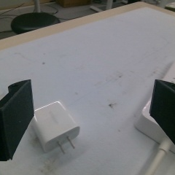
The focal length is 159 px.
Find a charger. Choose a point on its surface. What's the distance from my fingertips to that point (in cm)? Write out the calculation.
Where the fingertips would meet: pixel (91, 98), depth ≈ 11.4 cm
Charger: pixel (56, 126), depth ≈ 18.0 cm
Forward = object depth − fingertip depth = 18.0 − 11.4 = 6.6 cm
Right of the fingertips ≈ -3.4 cm
Down from the fingertips ≈ 3.7 cm
Total distance = √(forward² + right² + down²) = √(6.6² + (-3.4)² + 3.7²) = 8.3 cm
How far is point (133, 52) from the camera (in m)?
0.35
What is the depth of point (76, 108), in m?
0.23
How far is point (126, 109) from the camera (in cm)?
23.4
